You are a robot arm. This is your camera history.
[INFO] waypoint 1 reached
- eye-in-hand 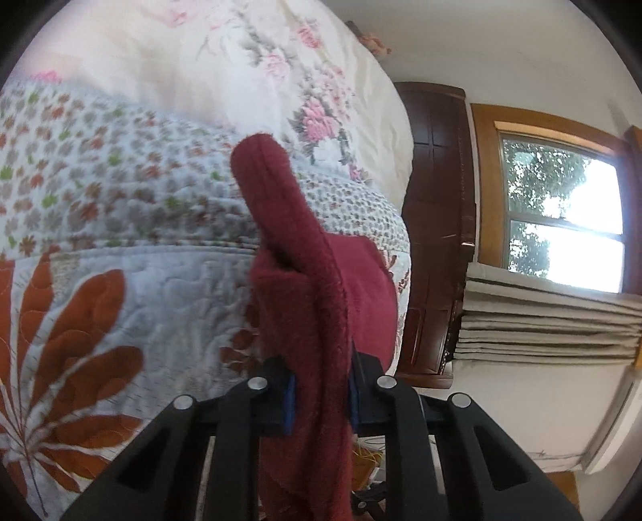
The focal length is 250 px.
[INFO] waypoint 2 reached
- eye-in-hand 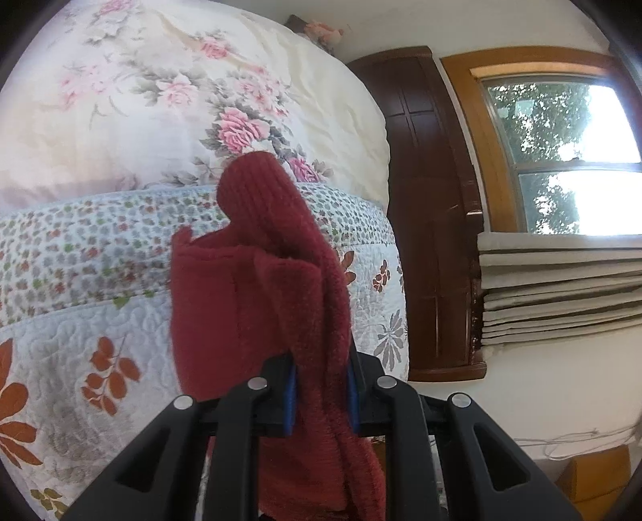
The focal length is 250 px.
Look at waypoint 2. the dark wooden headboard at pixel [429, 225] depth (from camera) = 100.5cm
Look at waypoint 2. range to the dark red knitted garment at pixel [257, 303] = 10.3cm
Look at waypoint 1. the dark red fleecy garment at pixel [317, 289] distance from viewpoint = 9.1cm
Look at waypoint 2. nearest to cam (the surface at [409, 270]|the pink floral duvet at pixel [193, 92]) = The pink floral duvet at pixel [193, 92]
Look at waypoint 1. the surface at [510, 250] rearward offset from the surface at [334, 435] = 103.1cm
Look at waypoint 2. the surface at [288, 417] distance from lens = 6.2cm
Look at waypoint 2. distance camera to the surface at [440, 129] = 89.7cm
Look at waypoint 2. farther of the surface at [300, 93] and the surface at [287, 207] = The surface at [300, 93]
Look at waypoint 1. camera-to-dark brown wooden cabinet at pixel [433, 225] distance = 114.3cm
